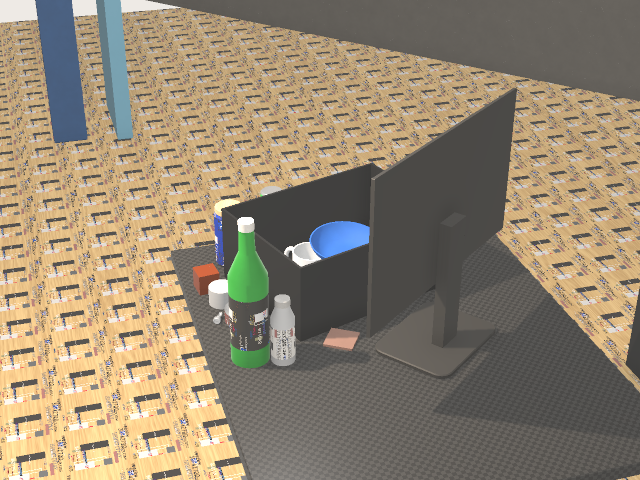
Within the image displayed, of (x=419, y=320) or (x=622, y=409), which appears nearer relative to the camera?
(x=622, y=409)

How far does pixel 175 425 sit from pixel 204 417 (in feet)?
0.291

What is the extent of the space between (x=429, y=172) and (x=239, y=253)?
1.236 feet

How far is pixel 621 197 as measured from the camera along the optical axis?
4.330 meters

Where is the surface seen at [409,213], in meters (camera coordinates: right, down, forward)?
(0.156, -0.046, 1.825)

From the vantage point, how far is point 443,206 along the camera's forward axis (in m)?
1.929

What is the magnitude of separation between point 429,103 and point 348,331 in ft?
10.697

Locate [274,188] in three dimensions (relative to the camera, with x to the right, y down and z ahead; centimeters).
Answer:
(-10.3, -11.7, 238.2)

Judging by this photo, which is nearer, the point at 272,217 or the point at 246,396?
the point at 246,396

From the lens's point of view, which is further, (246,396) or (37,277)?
(37,277)

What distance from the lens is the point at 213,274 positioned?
2225 mm

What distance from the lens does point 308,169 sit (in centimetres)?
455.2

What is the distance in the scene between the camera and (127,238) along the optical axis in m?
4.016

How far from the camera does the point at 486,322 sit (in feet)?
6.997

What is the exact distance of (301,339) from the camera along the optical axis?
208.7 centimetres

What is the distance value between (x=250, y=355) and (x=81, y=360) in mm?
1480

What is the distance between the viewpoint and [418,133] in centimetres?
489.4
